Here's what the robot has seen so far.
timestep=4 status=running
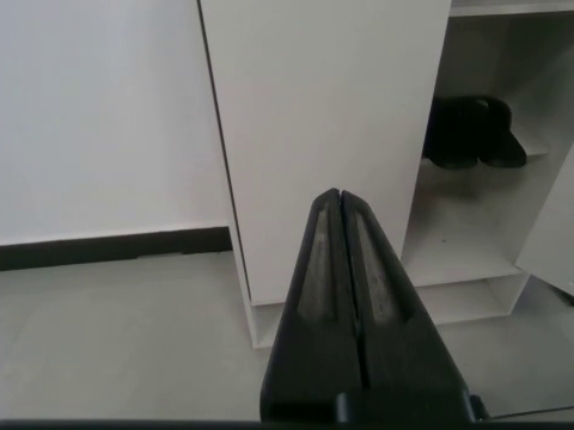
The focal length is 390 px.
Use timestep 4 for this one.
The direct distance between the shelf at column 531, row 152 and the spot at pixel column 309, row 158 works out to 0.35 metres.
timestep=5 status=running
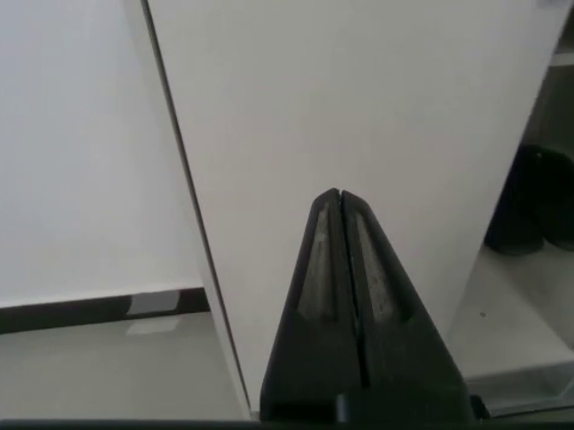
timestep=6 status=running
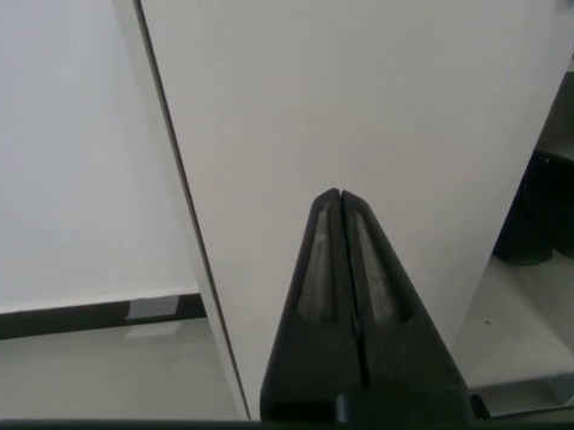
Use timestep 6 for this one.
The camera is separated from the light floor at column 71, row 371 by 0.69 metres.
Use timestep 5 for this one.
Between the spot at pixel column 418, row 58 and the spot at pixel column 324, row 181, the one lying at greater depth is the spot at pixel column 324, row 181.
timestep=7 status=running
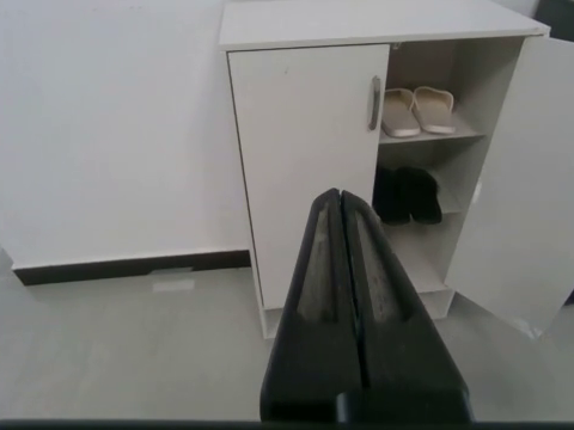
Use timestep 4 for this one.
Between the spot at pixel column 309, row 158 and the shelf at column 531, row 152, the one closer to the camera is the spot at pixel column 309, row 158.
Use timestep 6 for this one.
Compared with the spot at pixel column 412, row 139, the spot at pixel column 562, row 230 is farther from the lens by 0.15 metres.
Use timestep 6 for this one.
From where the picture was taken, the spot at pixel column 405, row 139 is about 0.26 metres away.
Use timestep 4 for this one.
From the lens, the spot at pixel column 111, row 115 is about 0.67 metres away.
